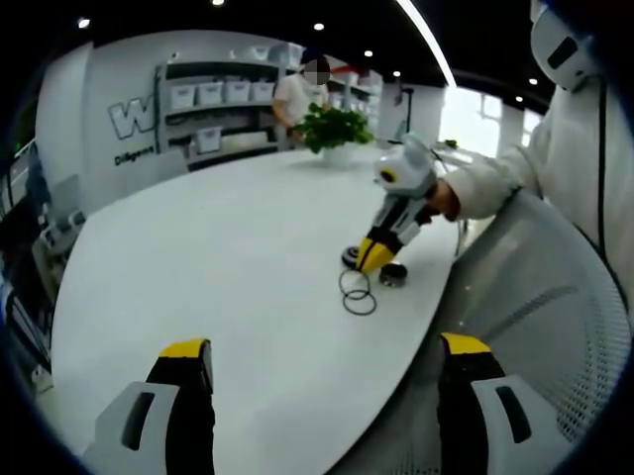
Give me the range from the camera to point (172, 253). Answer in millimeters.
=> 329 millimeters
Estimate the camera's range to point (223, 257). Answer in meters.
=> 0.331 meters
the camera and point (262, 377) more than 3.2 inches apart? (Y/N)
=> Y
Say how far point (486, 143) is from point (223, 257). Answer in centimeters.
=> 549.4 centimeters
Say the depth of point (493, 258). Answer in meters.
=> 0.242 meters
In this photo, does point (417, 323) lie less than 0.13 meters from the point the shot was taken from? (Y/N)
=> N
